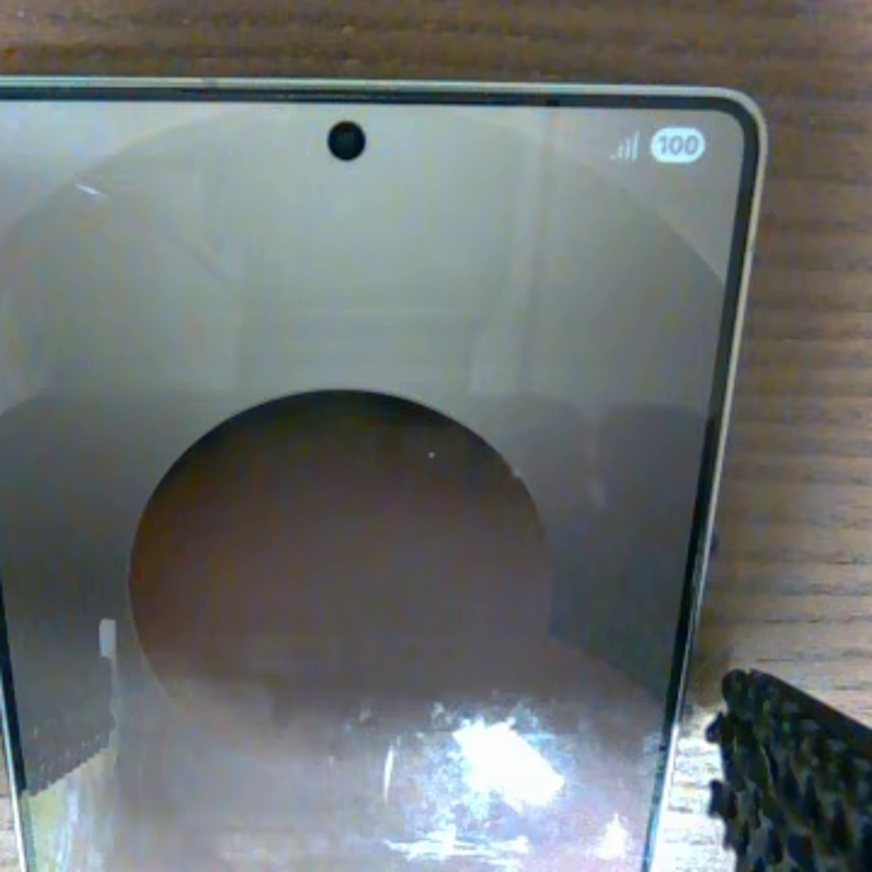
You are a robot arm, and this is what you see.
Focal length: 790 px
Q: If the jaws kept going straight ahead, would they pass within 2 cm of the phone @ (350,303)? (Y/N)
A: N
